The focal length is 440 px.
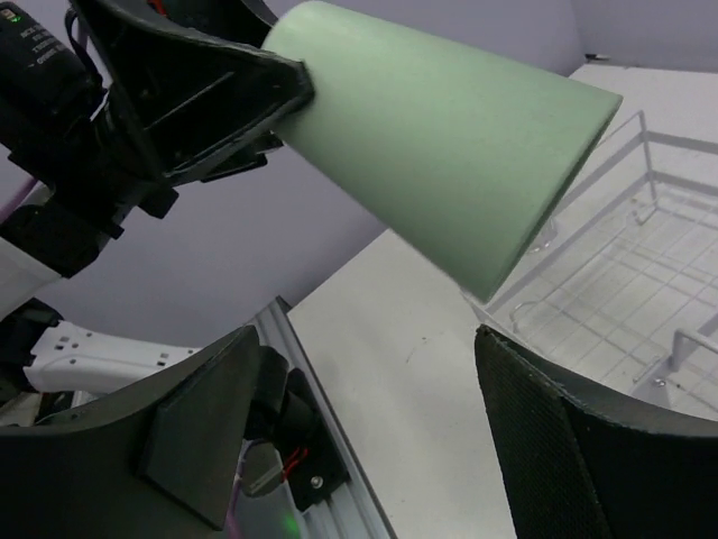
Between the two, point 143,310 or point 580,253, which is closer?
point 580,253

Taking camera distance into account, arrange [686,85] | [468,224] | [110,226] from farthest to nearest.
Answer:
[686,85], [110,226], [468,224]

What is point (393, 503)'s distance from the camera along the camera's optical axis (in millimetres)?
448

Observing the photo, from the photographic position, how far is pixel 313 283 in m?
0.820

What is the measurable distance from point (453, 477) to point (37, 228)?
0.406 meters

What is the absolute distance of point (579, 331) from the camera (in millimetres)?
465

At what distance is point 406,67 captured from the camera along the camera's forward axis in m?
0.149

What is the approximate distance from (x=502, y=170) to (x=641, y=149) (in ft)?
1.879

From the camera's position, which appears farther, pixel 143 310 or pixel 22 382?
pixel 143 310

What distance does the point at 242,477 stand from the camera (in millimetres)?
561

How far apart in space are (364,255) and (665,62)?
0.577m

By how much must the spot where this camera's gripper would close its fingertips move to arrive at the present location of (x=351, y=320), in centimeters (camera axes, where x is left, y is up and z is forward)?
(2.3, -4.9, 51.9)

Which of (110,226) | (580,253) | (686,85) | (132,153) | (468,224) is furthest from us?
(686,85)

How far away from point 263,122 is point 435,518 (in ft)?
1.294

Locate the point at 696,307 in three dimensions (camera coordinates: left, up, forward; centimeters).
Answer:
(-31.5, -2.9, 41.8)

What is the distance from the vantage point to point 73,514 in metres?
0.060

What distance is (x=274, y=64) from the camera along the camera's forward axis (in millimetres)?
160

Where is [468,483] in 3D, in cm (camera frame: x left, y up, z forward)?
(-9.7, -19.9, 42.3)

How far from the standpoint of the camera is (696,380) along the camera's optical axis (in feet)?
1.243

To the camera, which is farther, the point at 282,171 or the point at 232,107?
the point at 282,171

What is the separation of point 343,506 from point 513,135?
452 millimetres

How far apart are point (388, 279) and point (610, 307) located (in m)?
0.317

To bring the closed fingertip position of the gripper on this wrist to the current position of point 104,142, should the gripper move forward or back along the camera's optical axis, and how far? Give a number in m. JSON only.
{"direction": "forward", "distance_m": 0.099}

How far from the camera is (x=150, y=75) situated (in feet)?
0.611

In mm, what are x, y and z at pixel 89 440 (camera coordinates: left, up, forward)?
(39, -23, 60)

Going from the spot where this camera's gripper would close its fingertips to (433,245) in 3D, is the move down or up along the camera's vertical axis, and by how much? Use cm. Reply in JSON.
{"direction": "up", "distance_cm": 2.9}

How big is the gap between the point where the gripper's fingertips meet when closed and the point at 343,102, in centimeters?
8.0
